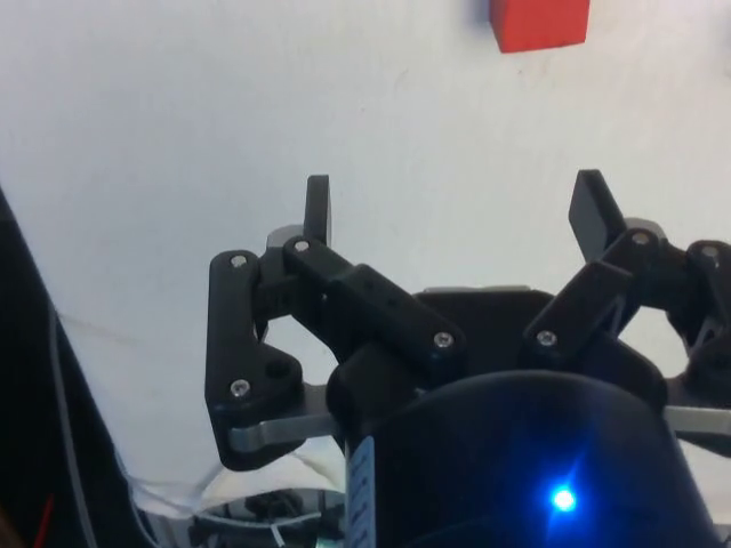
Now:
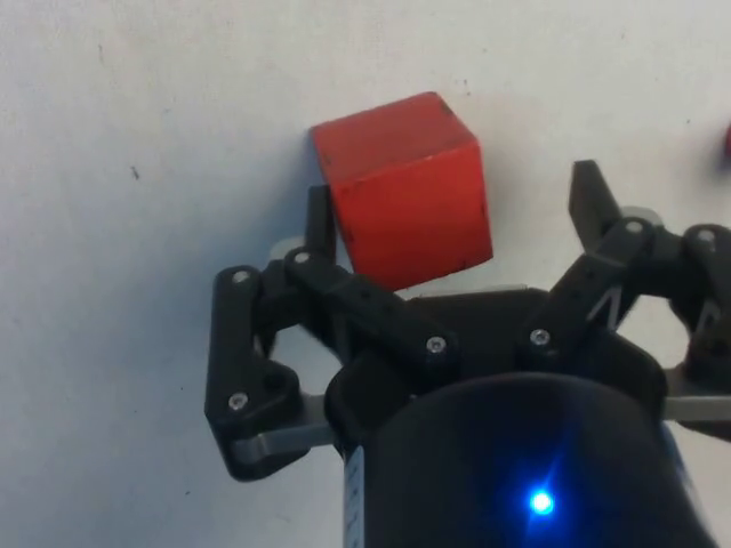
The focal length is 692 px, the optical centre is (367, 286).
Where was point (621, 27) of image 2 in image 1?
out of view
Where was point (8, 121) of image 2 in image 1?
out of view
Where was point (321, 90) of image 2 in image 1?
out of view
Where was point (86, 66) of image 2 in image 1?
out of view
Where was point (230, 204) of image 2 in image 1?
out of view
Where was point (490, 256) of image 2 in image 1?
[583, 40]
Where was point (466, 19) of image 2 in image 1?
out of view
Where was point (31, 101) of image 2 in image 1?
out of view
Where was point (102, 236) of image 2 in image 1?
out of view
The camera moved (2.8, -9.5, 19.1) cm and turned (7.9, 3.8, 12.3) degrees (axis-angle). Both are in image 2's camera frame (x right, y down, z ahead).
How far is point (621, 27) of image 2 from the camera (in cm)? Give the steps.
In image 1: out of view, so can't triangulate
Estimated depth ≈ 25.7 cm
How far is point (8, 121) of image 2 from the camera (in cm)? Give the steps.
In image 1: out of view, so can't triangulate
Estimated depth ≈ 23.2 cm
